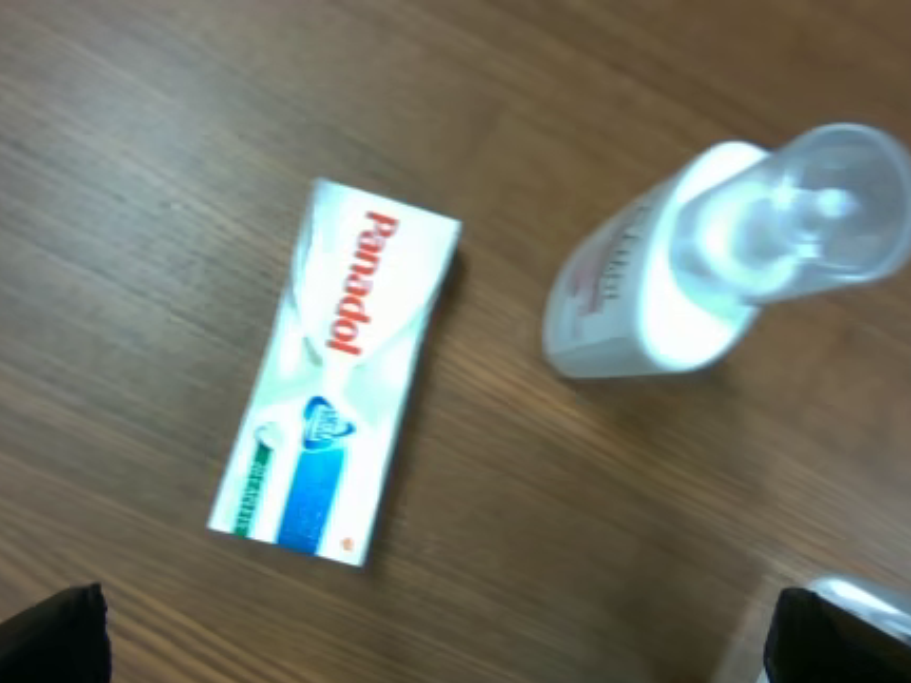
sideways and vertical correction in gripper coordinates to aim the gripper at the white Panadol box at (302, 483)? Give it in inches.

Left by 1.8 inches, down by 2.1 inches

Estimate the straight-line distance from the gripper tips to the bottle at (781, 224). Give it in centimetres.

Roughly 9.4 centimetres

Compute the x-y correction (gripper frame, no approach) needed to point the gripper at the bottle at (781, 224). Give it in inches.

Right by 2.5 inches, up by 1.7 inches

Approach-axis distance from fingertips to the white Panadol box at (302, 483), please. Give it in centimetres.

Roughly 11.2 centimetres

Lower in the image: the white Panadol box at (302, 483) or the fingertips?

The fingertips

